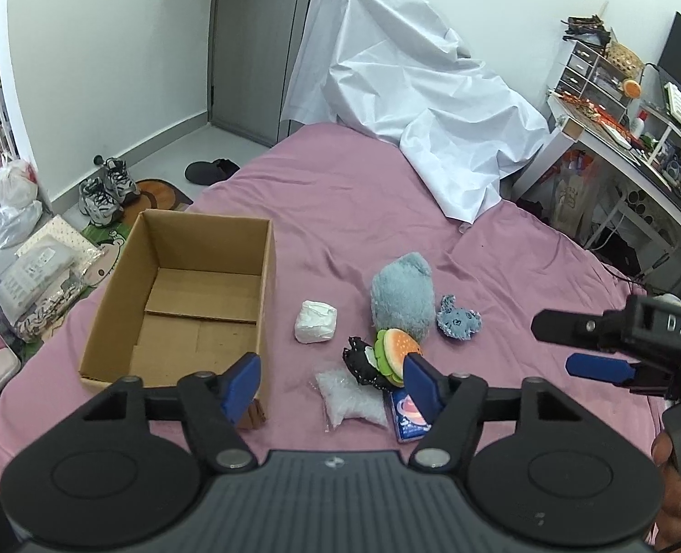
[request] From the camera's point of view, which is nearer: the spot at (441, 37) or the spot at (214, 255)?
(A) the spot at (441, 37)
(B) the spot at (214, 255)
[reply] B
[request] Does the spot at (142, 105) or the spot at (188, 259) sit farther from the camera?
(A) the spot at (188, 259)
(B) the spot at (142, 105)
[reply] B
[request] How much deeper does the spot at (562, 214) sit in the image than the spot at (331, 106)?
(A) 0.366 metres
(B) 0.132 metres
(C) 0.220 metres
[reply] B
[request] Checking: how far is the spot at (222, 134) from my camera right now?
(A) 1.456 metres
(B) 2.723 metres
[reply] A
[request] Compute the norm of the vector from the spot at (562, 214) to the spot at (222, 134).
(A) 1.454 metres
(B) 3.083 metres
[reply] A
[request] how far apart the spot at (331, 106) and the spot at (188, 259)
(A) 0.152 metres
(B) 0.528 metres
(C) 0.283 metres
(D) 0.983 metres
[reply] B
